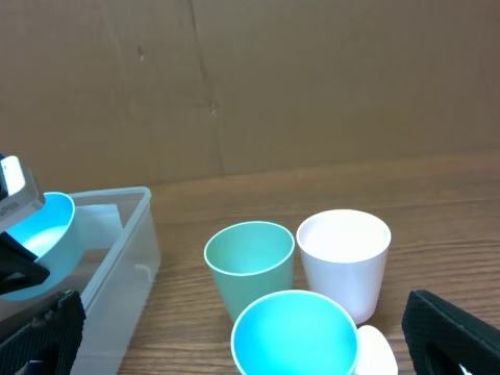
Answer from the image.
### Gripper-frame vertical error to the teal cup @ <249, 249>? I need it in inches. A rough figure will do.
5 inches down

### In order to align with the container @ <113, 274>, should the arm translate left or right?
Left

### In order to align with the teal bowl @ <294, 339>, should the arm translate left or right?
Right

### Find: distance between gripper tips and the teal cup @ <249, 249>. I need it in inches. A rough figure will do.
~9 inches

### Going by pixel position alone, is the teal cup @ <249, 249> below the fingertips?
No

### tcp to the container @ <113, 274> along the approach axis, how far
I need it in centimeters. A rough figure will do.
~15 centimeters

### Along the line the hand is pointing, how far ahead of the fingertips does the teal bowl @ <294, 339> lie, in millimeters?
~103 millimeters

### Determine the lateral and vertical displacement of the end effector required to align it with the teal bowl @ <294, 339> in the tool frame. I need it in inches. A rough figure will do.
2 inches right, then 5 inches down

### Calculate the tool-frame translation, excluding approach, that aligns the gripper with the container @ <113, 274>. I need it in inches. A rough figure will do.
4 inches left, then 4 inches down

